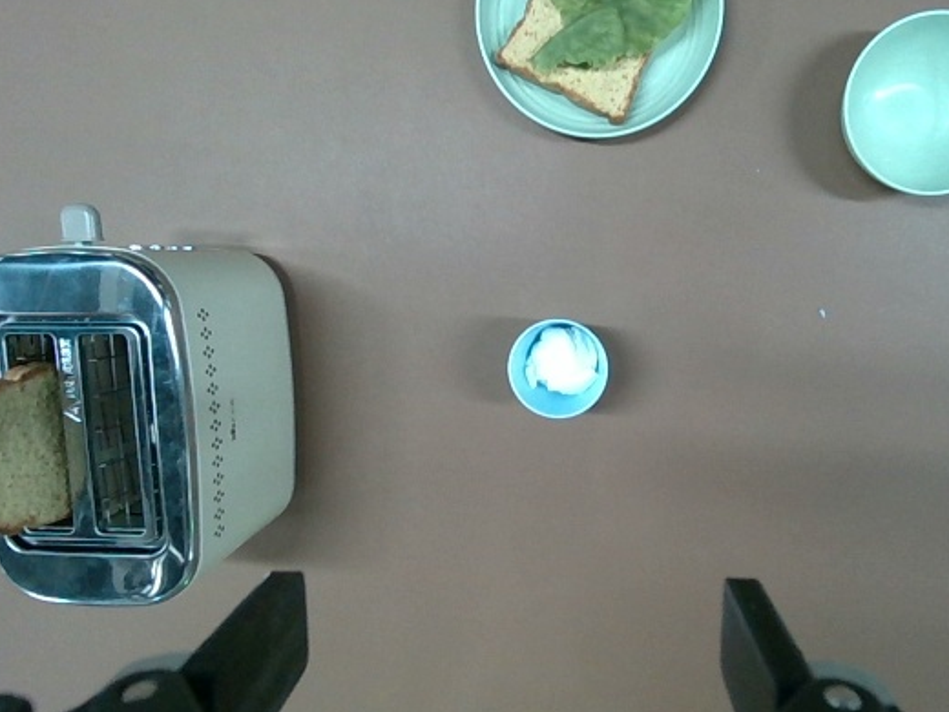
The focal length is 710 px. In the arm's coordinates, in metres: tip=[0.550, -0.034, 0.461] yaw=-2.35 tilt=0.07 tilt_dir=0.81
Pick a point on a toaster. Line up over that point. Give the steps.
Toaster: pixel (166, 342)
Spot straight below the gripper: (585, 378)
Error right in the picture ≈ -0.271 m
Error up in the picture ≈ 0.046 m
Picture right, in the arm's axes = (cos(yaw), sin(yaw)) = (cos(-2.35), sin(-2.35)) = (-0.703, -0.711)
Picture up, in the arm's axes = (-sin(yaw), cos(yaw)) = (0.711, -0.703)
Move = error right * picture right + error up * picture up = -0.271 * (-0.703, -0.711) + 0.046 * (0.711, -0.703) = (0.223, 0.160) m
Goal = tip + move = (0.550, -0.034) + (0.223, 0.160) = (0.773, 0.126) m
Distance to move = sqrt(0.223^2 + 0.160^2) = 0.274 m
Lined up before the move (within 0.02 m)? 0.274 >= 0.02, so no
